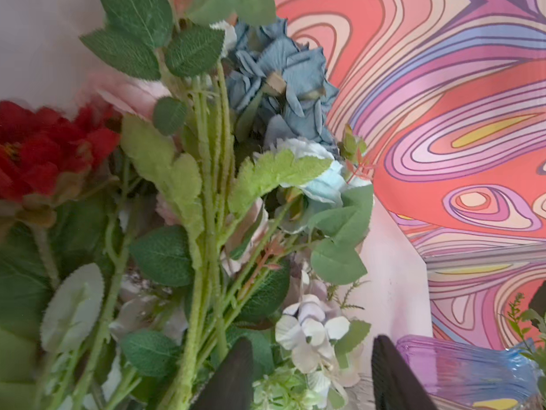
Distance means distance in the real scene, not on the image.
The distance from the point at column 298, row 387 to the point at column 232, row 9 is 0.24 m.
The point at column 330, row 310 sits 0.21 m from the camera.
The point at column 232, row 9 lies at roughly 0.20 m from the camera.
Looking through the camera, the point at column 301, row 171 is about 0.18 m away.
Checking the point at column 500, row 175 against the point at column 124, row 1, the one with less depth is the point at column 124, row 1.
